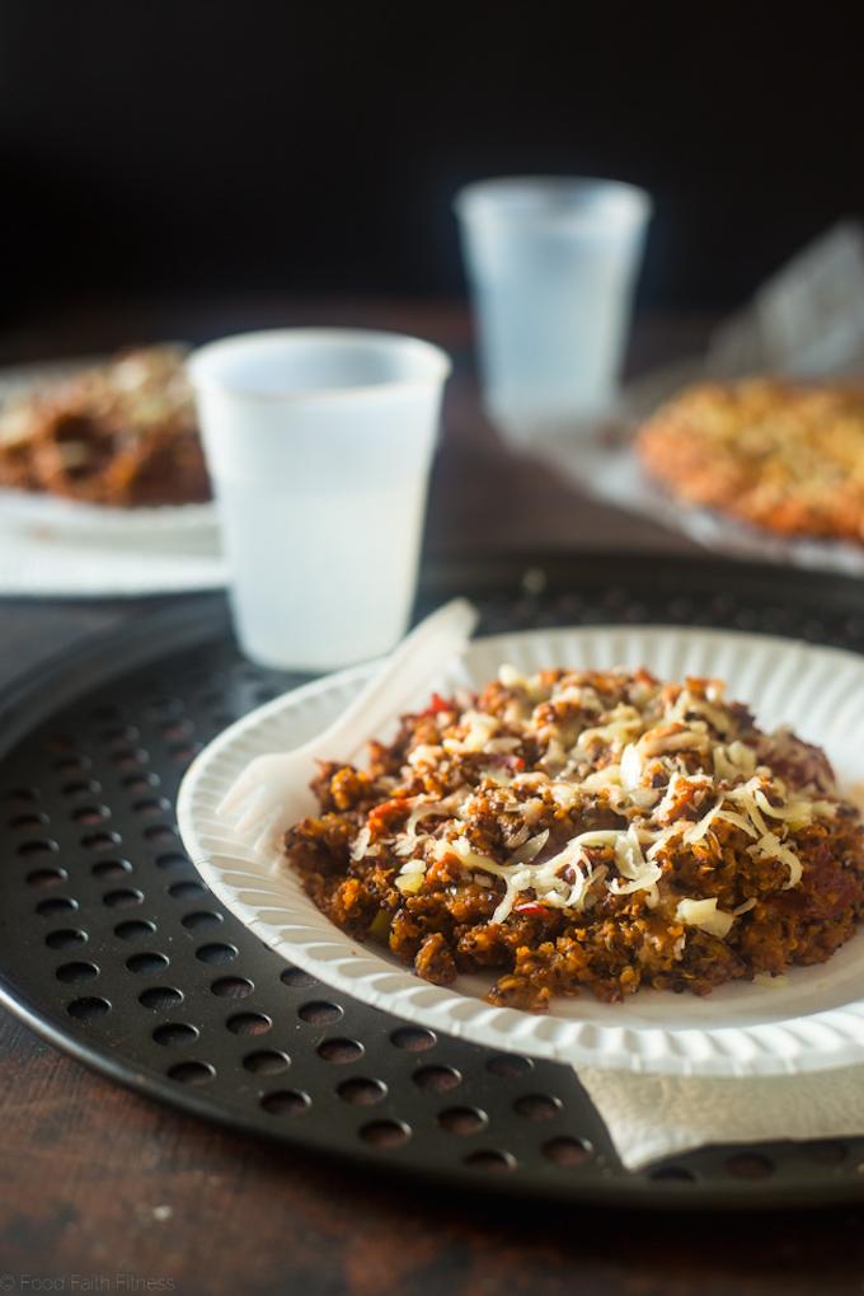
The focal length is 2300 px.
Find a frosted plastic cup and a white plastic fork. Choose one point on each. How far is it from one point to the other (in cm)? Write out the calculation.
Frosted plastic cup: at (319, 483), depth: about 73.5 cm
White plastic fork: at (346, 733), depth: about 62.4 cm
Gap across the image: about 7.7 cm
Depth gap = 73.5 - 62.4 = 11.1 cm
Total distance = sqrt(gap across the image^2 + depth gap^2) = sqrt(7.7^2 + 11.1^2) = 13.5 cm
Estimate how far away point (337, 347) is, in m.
0.788
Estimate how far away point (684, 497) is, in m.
0.959
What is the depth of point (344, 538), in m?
0.749
